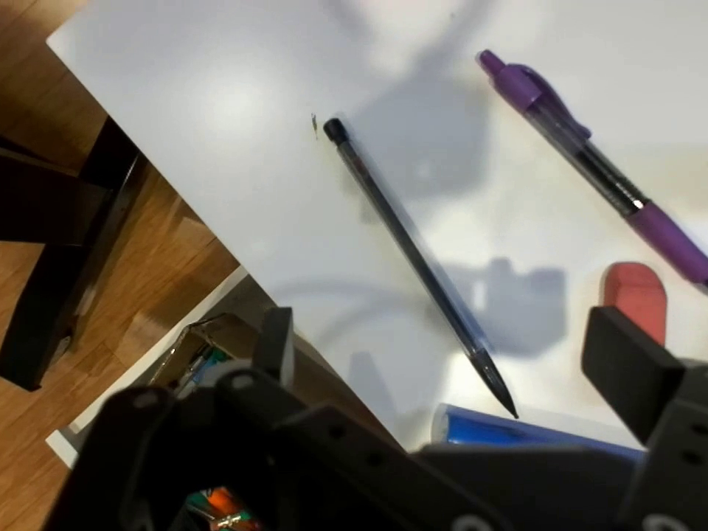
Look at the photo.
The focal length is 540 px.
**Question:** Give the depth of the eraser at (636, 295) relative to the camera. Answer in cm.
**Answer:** 22.2 cm

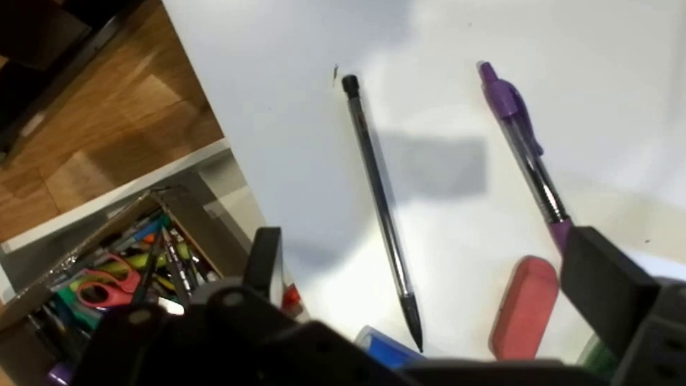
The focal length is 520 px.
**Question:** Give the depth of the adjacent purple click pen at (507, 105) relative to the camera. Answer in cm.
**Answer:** 26.2 cm

